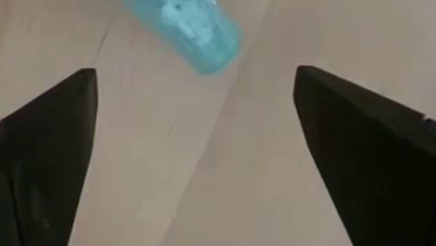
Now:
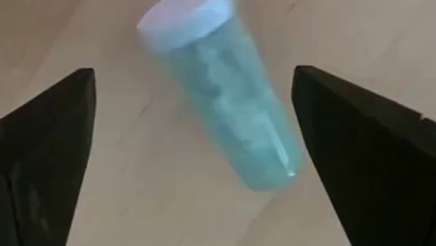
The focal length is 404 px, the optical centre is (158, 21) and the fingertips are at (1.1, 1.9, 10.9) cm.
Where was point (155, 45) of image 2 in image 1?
out of view
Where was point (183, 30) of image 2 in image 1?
out of view
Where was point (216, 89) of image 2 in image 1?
out of view
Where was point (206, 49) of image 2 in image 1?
out of view
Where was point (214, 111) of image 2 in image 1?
[162, 18]
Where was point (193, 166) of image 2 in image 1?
[157, 72]
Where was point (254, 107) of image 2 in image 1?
[197, 7]
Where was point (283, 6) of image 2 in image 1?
out of view
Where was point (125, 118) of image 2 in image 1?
[92, 45]
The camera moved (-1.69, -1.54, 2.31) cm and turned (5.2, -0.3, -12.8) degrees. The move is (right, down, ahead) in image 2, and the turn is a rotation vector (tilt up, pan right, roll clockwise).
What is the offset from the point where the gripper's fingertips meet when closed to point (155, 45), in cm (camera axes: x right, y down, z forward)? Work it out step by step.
Same point in image 1: out of view, so can't triangulate
Depth ≈ 12.0 cm
Right of the camera = (x − centre x) × depth ÷ focal length = (155 − 158) × 12.0 ÷ 404 = -0.1 cm
Down from the camera = (y − centre y) × depth ÷ focal length = (45 − 21) × 12.0 ÷ 404 = 0.7 cm
From the fingertips = (right, down, depth) − fingertips = (-0.1, 0.7, 12.0) − (1.1, 1.9, 10.9) = (-1.2, -1.2, 1.1) cm
Between the fingers? maybe
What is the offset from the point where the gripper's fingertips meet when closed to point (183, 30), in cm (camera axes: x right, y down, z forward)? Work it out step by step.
Same point in image 1: out of view, so can't triangulate
Depth ≈ 11.4 cm
Right of the camera = (x − centre x) × depth ÷ focal length = (183 − 158) × 11.4 ÷ 404 = 0.7 cm
Down from the camera = (y − centre y) × depth ÷ focal length = (30 − 21) × 11.4 ÷ 404 = 0.3 cm
From the fingertips = (right, down, depth) − fingertips = (0.7, 0.3, 11.4) − (1.1, 1.9, 10.9) = (-0.4, -1.6, 0.5) cm
Between the fingers? maybe
